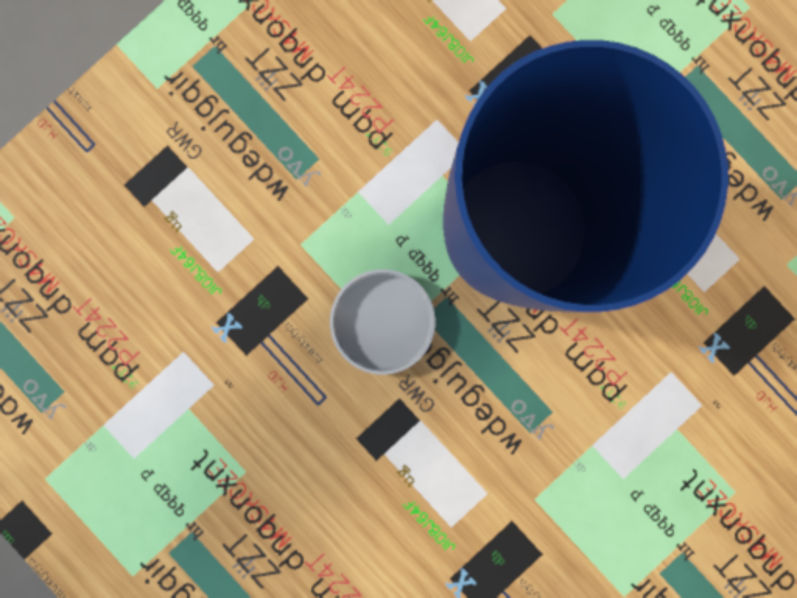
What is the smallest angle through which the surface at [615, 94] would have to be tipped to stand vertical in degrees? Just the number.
1
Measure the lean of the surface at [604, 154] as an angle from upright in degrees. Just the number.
3
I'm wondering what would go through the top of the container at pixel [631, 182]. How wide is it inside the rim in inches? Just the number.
3.5
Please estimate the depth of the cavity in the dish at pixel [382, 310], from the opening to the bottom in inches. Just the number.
0.5
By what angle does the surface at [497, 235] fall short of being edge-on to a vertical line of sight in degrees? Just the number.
90
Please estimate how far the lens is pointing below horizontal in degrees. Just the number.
89
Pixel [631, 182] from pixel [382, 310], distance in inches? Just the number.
5.9
